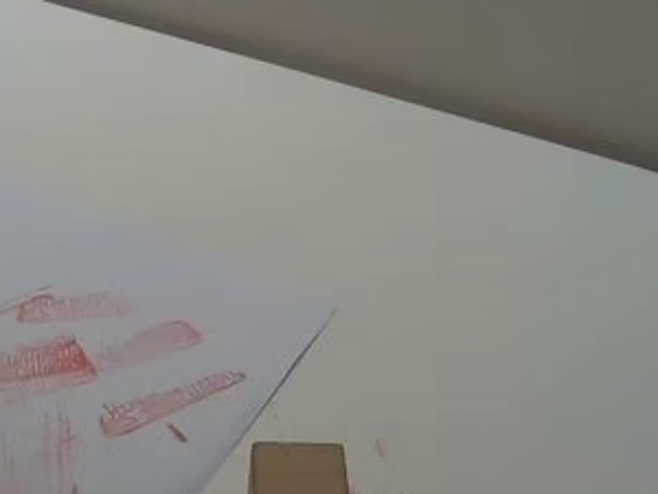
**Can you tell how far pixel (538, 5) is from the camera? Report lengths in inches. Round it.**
Estimated at 13 in.

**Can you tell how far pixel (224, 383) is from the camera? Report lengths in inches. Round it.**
Estimated at 10 in.

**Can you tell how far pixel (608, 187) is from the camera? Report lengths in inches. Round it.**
Estimated at 13 in.

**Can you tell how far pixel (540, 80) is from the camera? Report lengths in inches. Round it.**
Estimated at 13 in.

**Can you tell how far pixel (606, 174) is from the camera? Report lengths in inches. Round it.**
Estimated at 13 in.

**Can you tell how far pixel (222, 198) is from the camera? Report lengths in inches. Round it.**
Estimated at 12 in.

